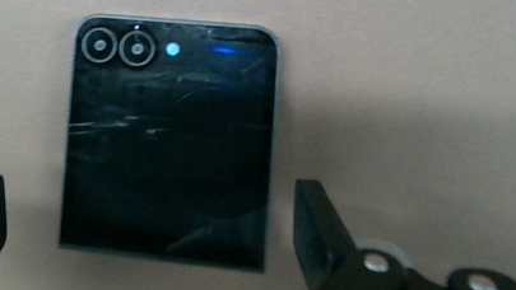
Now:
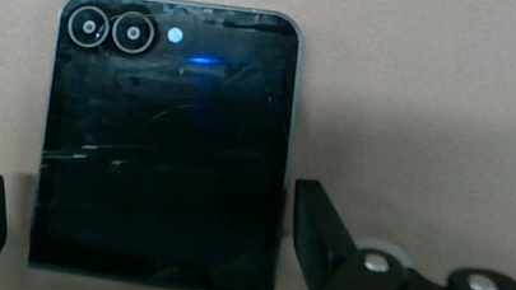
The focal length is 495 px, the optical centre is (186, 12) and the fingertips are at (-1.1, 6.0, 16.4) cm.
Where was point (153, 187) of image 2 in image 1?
[160, 177]
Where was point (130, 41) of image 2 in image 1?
[135, 56]
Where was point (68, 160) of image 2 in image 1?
[88, 158]
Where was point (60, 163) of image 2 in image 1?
[81, 160]
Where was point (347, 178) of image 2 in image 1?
[329, 165]
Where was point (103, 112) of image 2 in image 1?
[116, 116]
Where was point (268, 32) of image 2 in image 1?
[251, 43]
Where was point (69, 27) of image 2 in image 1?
[83, 46]
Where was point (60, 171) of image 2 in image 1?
[82, 167]
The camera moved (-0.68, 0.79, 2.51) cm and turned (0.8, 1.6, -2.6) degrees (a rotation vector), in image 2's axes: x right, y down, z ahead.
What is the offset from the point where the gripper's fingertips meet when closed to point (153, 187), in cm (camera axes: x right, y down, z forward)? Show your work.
Match in image 1: (160, 177)
Lens distortion: small
With the camera's turn undone = (160, 177) rotated by (-0.8, -1.6, 2.6) degrees = (138, 183)
Disparity in x = 138 - 153 = -15 px
Pixels from centre = 138 - 186 = -48 px
Depth = (focal length * move right - pixels from centre * move ahead) / disparity = (495 * (-0.68) - (-48) * 2.51) / (-15) = (-336.6 - (-120.48)) / (-15) = -216.12 / (-15) = 14.4 cm
Right of the camera = (x - centre x) * depth / focal length = (153 - 186) * 14.4 / 495 = -1.0 cm
Down from the camera = (y - centre y) * depth / focal length = (187 - 12) * 14.4 / 495 = 5.1 cm
From the fingertips = (right, down, depth) - fingertips = (-1.0, 5.1, 14.4) - (-1.1, 6.0, 16.4) = (0.1, -0.9, -2.0) cm
Would the fingertips close on that exact spot? maybe
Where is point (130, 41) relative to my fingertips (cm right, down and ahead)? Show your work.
Match in image 1: (135, 56)
Lens distortion: small
With the camera's turn undone = (135, 56) rotated by (-0.8, -1.6, 2.6) degrees = (119, 60)
Disparity in y = 60 - 41 = 19 px
Pixels from centre = 60 - 12 = 48 px
Depth = (focal length * move down - pixels from centre * move ahead) / disparity = (495 * 0.79 - 48 * 2.51) / 19 = (391.05 - 120.48) / 19 = 270.57 / 19 = 14.2 cm
Right of the camera = (x - centre x) * depth / focal length = (130 - 186) * 14.2 / 495 = -1.6 cm
Down from the camera = (y - centre y) * depth / focal length = (41 - 12) * 14.2 / 495 = 0.8 cm
From the fingertips = (right, down, depth) - fingertips = (-1.6, 0.8, 14.2) - (-1.1, 6.0, 16.4) = (-0.5, -5.2, -2.2) cm
Would the fingertips close on that exact spot? no
